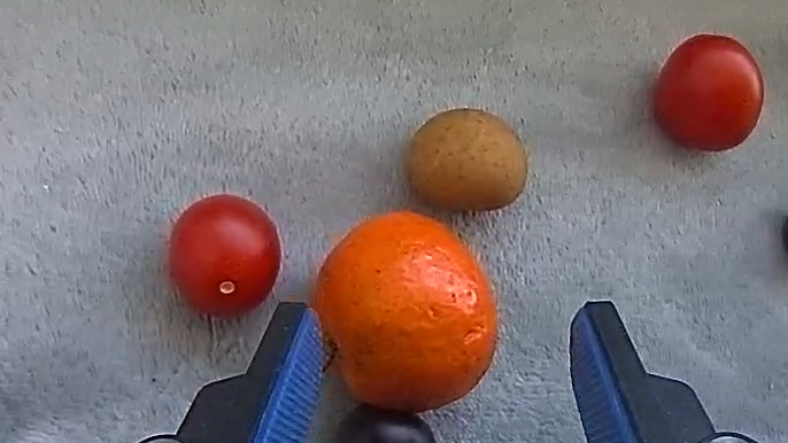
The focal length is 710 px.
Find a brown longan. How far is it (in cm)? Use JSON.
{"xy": [468, 160], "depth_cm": 16.0}
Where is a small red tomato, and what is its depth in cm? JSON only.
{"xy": [223, 255], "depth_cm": 13.4}
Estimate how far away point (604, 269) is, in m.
0.18
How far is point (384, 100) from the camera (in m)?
0.18
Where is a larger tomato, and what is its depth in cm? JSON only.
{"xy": [705, 91], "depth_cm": 18.5}
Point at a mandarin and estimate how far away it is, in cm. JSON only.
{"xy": [407, 309], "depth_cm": 12.7}
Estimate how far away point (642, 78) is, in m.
0.21
